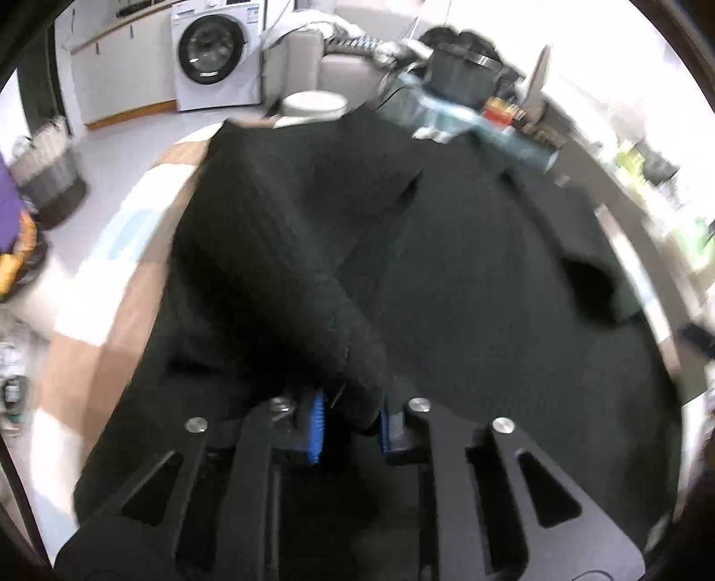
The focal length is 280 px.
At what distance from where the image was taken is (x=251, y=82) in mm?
1458

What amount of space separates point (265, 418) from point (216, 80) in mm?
2179

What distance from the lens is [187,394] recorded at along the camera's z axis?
108 mm

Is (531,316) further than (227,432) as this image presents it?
Yes

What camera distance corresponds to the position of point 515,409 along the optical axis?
12.6cm

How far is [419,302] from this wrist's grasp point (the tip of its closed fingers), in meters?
0.058

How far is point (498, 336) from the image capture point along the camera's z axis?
156 mm

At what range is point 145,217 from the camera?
20.8cm

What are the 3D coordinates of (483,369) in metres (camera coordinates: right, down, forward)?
(0.078, 0.050, 0.142)

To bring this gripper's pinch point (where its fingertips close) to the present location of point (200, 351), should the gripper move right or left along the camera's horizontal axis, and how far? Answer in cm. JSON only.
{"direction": "left", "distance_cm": 7.4}

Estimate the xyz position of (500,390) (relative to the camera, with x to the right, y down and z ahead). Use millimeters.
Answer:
(88, 62, 134)

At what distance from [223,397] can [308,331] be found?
56 millimetres

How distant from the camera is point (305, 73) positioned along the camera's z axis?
1.285m

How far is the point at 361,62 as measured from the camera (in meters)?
1.240

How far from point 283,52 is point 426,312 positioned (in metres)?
1.904

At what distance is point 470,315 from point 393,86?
5.020 feet

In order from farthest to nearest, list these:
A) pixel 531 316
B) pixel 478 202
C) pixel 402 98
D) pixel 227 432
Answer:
pixel 402 98, pixel 478 202, pixel 531 316, pixel 227 432

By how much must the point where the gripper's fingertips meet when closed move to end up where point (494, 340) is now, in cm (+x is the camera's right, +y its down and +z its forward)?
(9.2, 0.1, 2.3)

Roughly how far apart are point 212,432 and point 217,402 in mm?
49

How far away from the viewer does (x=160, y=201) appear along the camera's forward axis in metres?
0.222

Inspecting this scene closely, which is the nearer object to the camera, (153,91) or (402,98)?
(402,98)

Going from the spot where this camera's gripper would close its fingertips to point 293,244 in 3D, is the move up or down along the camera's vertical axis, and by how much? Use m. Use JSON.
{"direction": "up", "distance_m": 0.052}

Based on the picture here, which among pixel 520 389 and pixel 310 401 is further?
pixel 520 389

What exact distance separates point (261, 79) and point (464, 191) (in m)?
1.929

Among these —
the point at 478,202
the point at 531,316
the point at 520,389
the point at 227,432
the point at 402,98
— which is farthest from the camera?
the point at 402,98

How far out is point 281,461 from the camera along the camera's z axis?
6.2 cm

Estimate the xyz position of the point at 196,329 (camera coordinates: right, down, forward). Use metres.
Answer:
(-0.079, 0.024, 0.127)
